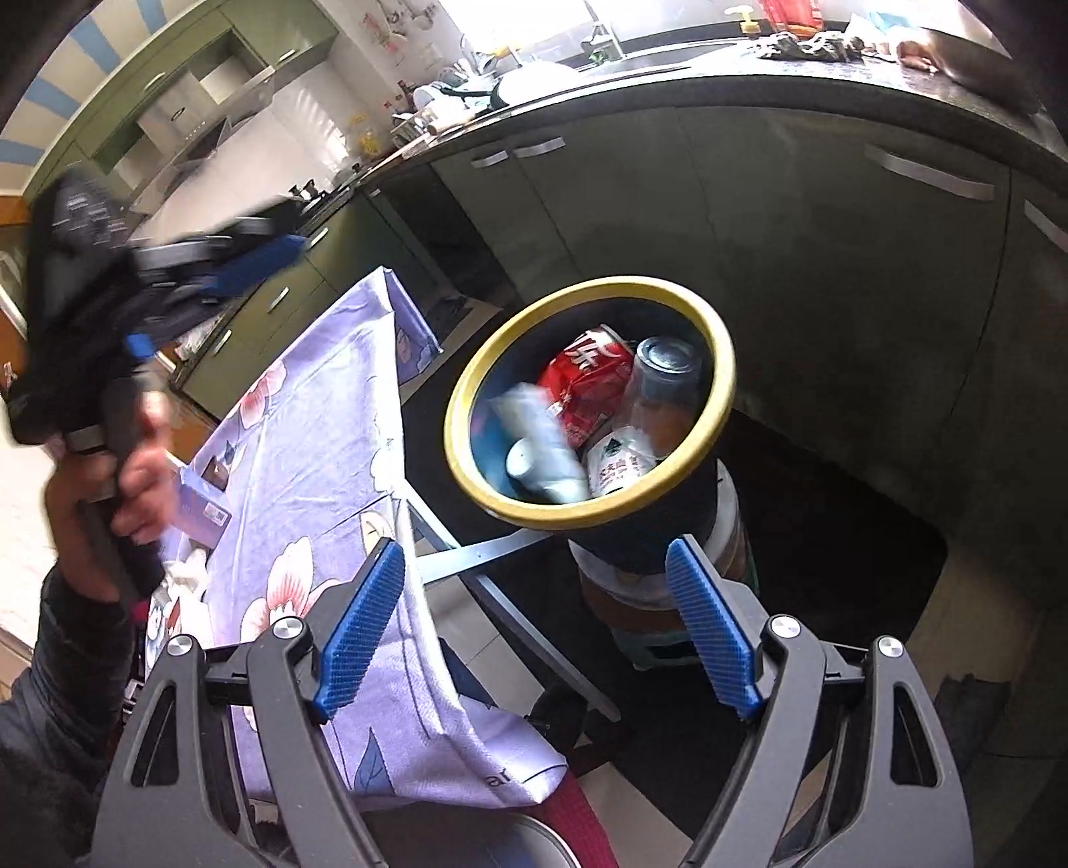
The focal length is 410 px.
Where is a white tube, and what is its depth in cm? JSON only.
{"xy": [541, 441], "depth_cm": 35.2}
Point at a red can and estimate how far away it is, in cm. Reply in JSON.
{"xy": [591, 374], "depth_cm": 34.6}
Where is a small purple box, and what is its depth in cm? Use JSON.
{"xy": [201, 510], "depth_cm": 35.4}
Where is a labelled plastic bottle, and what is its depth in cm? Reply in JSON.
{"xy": [619, 463], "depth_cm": 34.4}
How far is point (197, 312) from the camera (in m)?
0.17
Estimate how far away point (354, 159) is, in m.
1.77
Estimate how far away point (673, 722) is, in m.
0.61
